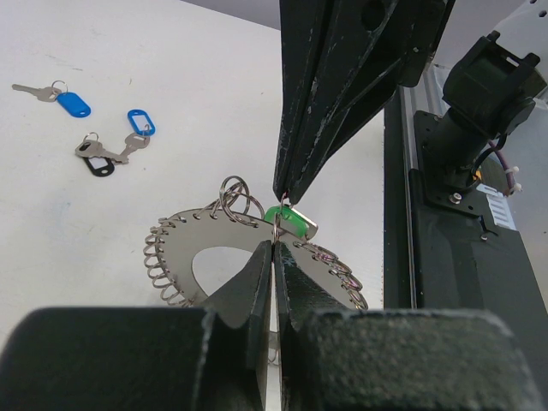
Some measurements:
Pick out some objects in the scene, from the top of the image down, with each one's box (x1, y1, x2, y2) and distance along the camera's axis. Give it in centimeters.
silver key: [12, 84, 62, 102], 38.2 cm
blue key tag: [57, 92, 91, 117], 37.9 cm
blue key tag: [128, 109, 156, 136], 38.2 cm
silver key: [120, 133, 150, 164], 36.4 cm
silver key: [74, 139, 124, 163], 34.0 cm
black key tag: [83, 157, 115, 177], 33.2 cm
metal key ring holder: [143, 176, 367, 310], 16.6 cm

